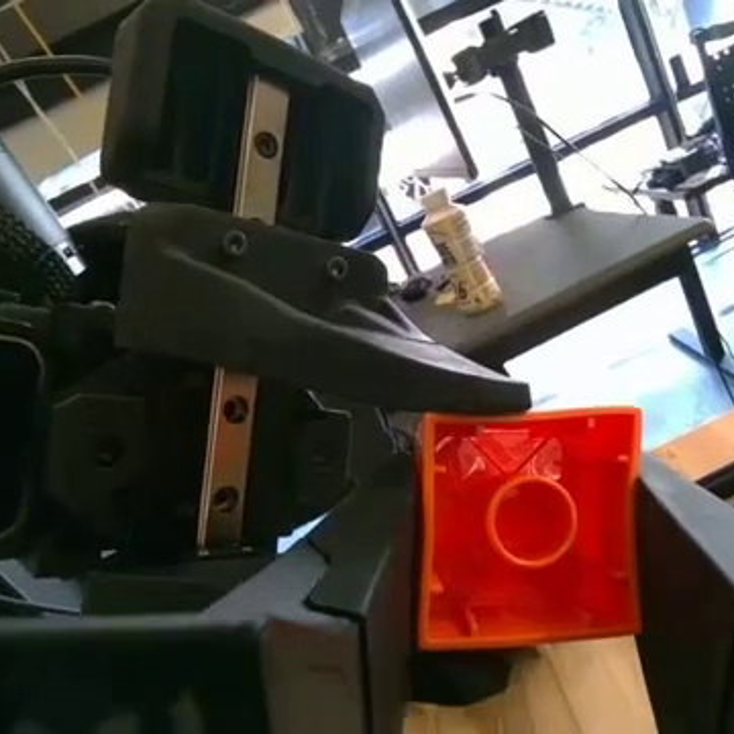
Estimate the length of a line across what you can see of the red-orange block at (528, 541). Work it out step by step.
True size ≈ 3.1 cm
Opposite edges: (528, 412), (528, 645)
Apparent size = 645 - 412 = 233 px
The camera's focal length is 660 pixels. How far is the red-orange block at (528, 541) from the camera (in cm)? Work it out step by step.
Depth = focal length × true size / apparent size = 660 × 3.1 / 233 = 8.8 cm
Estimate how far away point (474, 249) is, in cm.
97.2
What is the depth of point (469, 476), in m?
0.09
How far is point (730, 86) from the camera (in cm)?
202.6
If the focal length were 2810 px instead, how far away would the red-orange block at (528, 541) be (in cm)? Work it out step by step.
Depth = focal length × true size / apparent size = 2810 × 3.1 / 233 = 37.4 cm
